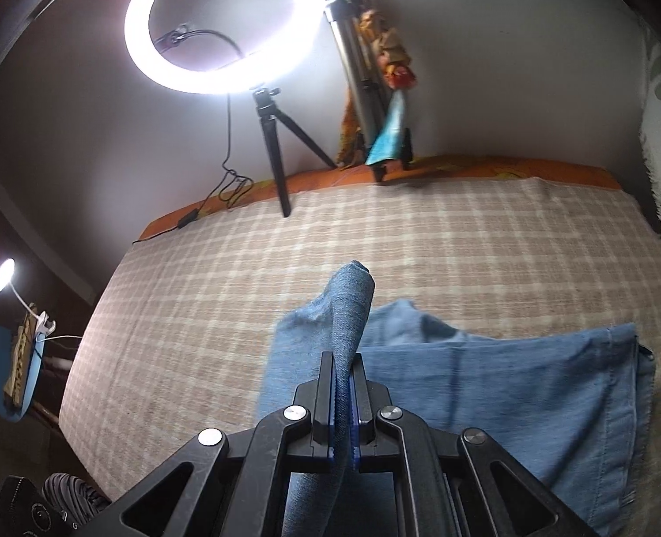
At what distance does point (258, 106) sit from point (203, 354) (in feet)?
1.181

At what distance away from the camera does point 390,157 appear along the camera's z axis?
33.9cm

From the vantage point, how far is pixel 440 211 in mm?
340

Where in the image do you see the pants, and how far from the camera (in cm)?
(533, 388), 14.3 cm

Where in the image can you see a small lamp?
(3, 276)

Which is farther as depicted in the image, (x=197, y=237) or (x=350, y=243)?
(x=197, y=237)

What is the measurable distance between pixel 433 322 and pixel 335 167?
0.363m

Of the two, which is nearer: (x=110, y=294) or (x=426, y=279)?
(x=426, y=279)

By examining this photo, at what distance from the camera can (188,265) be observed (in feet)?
1.409

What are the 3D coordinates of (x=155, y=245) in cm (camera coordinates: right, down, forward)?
(-40.2, -5.8, 53.6)

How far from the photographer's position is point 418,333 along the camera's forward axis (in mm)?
213

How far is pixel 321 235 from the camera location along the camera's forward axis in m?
0.370

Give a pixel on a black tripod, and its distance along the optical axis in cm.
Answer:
(272, 137), 38.0 cm

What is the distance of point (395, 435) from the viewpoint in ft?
0.213

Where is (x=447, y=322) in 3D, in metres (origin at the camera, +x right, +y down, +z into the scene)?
(0.111, 0.051, 0.239)

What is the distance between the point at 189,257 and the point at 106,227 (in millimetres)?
529

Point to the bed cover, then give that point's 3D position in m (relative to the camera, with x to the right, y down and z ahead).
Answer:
(466, 247), at (0.158, -0.027, 0.290)

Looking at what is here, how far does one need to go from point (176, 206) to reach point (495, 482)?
0.718 meters

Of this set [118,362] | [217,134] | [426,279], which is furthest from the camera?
[217,134]

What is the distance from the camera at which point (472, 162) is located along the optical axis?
1.306ft

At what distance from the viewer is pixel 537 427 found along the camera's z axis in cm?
12.6
